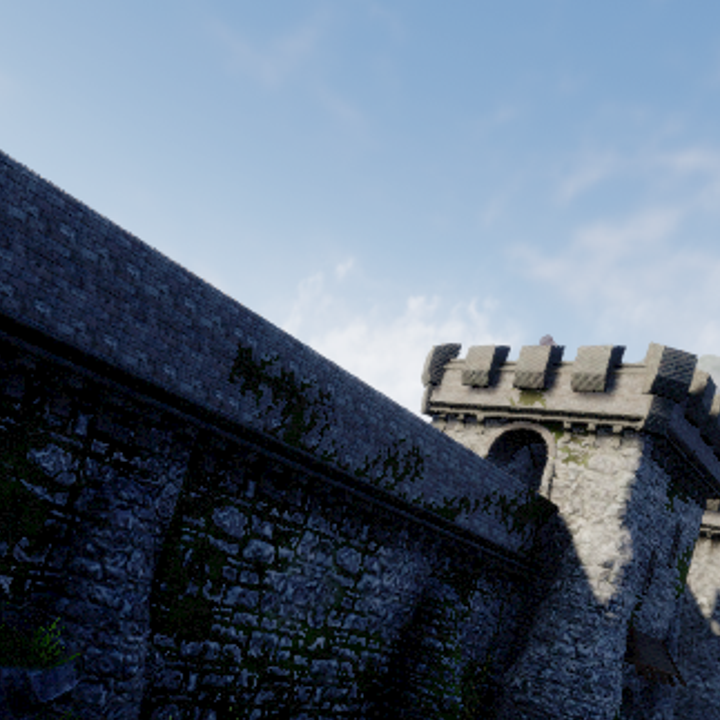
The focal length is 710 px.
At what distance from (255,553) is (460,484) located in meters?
8.82

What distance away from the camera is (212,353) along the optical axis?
15861 millimetres

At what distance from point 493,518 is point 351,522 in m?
7.42

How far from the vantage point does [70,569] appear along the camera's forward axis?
13199 millimetres

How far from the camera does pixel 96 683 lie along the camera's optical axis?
1226 centimetres

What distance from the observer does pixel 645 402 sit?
29446mm

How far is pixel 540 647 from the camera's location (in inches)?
1068

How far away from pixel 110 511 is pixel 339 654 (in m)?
9.76

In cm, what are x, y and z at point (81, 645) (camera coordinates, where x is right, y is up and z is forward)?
(-537, -549, 1243)

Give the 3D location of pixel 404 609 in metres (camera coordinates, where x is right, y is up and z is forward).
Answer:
(1.45, -8.29, 22.75)

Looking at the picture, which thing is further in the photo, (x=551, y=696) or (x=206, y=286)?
(x=551, y=696)

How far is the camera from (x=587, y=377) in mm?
30797

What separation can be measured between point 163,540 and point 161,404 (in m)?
3.17

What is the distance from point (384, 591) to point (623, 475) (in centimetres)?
1209

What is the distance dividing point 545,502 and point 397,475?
1001cm

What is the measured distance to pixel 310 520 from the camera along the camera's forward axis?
19.2m

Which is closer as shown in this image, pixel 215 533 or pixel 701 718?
pixel 215 533

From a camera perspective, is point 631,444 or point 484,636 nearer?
point 484,636

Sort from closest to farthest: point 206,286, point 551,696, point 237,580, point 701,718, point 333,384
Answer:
1. point 206,286
2. point 237,580
3. point 333,384
4. point 551,696
5. point 701,718

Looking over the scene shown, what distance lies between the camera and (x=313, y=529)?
63.1ft

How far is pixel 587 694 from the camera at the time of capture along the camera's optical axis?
84.4ft

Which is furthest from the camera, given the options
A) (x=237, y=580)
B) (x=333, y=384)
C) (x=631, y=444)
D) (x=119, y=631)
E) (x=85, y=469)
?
(x=631, y=444)

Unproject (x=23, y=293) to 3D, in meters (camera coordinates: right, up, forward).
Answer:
(-6.03, 1.14, 12.51)
